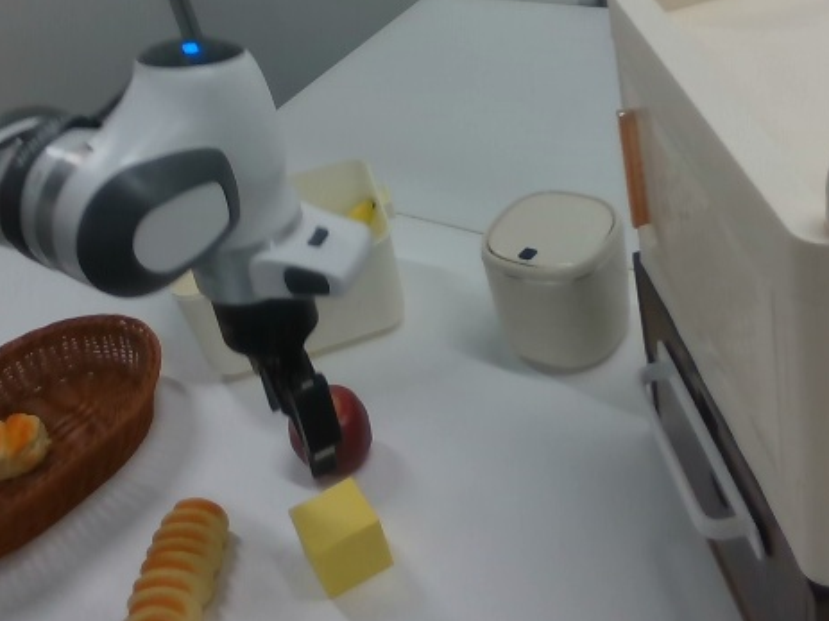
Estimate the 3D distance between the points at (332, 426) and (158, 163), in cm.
25.3
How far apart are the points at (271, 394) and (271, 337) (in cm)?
14.1
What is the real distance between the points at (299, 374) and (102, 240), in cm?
21.2
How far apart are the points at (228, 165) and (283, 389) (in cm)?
20.5
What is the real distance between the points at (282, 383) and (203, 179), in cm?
21.0
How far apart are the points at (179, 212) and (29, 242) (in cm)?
10.4
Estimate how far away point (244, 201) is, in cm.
71.8
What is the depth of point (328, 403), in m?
0.788
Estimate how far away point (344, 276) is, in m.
0.736
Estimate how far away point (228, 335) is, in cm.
79.4
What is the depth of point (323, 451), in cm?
82.7
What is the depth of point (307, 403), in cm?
78.1
